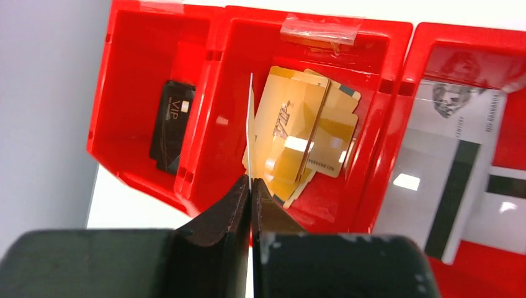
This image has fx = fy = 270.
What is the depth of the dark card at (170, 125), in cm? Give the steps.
Actual size: about 9.5 cm
Edge pixels: (160, 169), (180, 83)
Size in the image = sqrt((180 - 160)^2 + (169 - 83)^2) = 88 px
Depth = focal length * actual size / size in the image = 270 * 9.5 / 88 = 29.1 cm
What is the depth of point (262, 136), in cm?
24.1
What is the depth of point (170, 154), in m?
0.288
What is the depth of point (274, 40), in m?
0.196
